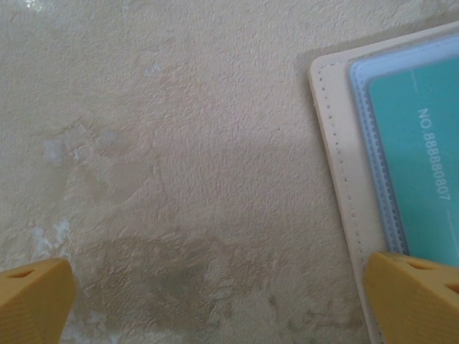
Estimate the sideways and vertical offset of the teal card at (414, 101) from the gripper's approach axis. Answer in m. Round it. 0.06 m to the right, 0.05 m up
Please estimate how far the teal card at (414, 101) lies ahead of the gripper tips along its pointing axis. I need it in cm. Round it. 2 cm
